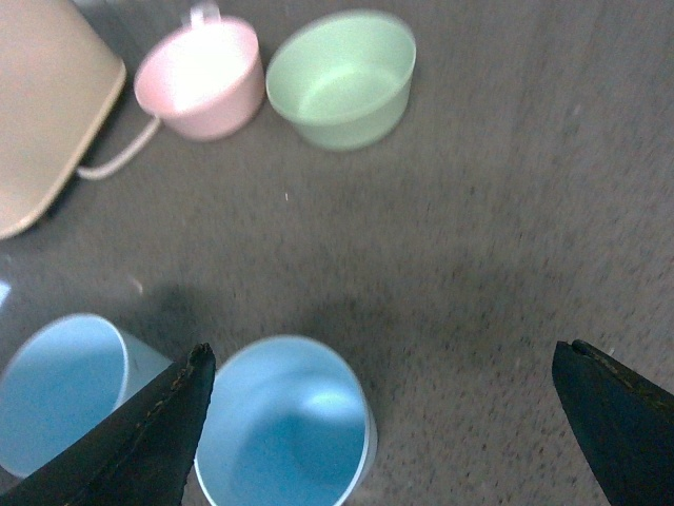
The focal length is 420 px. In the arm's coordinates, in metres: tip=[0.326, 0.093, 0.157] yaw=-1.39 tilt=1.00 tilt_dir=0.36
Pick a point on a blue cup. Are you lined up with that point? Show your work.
Blue cup: pixel (289, 436)
Spot straight below the gripper: (423, 416)
Gap right in the image ≈ -0.075 m
Gap up in the image ≈ -0.012 m
Image right, in the arm's axes = (cos(yaw), sin(yaw)) = (cos(-1.39), sin(-1.39)) = (0.180, -0.984)
Image up, in the arm's axes = (-sin(yaw), cos(yaw)) = (0.984, 0.180)
Move = gap right × image right + gap up × image up = -0.075 × (0.180, -0.984) + (-0.012) × (0.984, 0.180) = (-0.025, 0.072) m
Target = tip + move = (0.326, 0.093) + (-0.025, 0.072) = (0.301, 0.165) m
Distance to move = √((-0.025)² + 0.072²) = 0.076 m
Lined up (within 0.02 m)? 0.076 ≥ 0.02, so no
